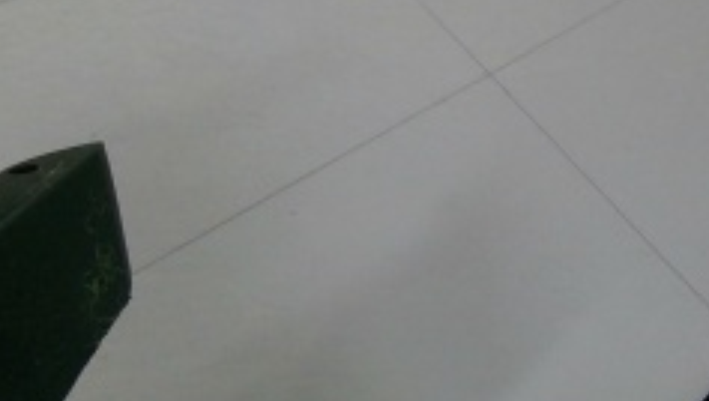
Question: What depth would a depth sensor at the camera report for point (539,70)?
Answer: 20.5 centimeters

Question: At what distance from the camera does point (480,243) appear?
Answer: 17.2 centimeters

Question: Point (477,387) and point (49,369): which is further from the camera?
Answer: point (477,387)

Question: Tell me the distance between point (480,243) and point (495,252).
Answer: 0.5 centimeters

